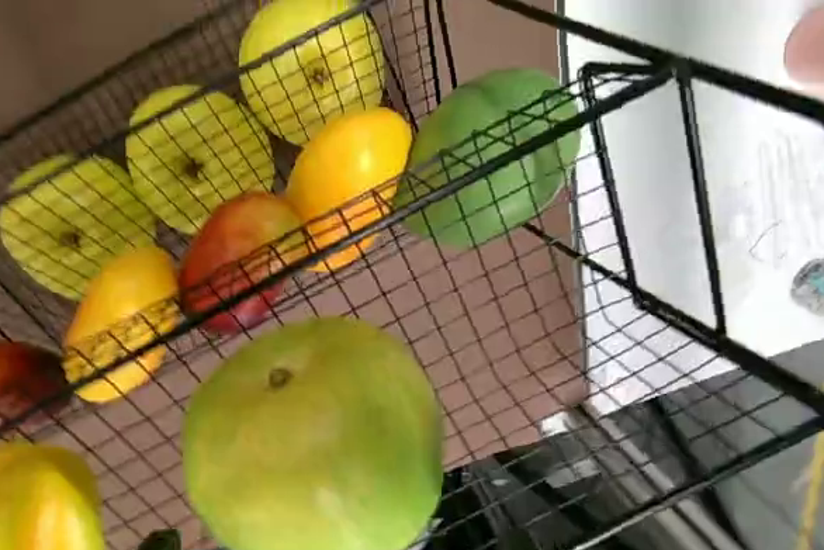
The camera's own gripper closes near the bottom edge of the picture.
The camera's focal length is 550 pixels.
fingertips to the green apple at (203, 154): 0.326 meters
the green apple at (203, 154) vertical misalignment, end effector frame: up: 0.161 meters
